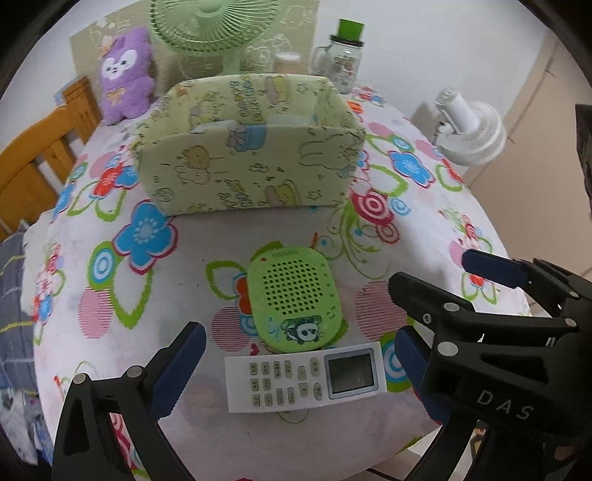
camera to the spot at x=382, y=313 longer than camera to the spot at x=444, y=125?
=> No.
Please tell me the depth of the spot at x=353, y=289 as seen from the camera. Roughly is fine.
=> Seen from the camera, the spot at x=353, y=289 lies at a depth of 204 millimeters.
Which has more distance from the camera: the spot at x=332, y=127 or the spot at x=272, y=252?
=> Given the spot at x=272, y=252 and the spot at x=332, y=127, the farther one from the lens is the spot at x=272, y=252.
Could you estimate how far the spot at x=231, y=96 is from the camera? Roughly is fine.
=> Relative to the camera, the spot at x=231, y=96 sits at a depth of 226 millimeters.
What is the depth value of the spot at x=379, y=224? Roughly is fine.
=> The distance from the camera to the spot at x=379, y=224 is 242 millimeters.
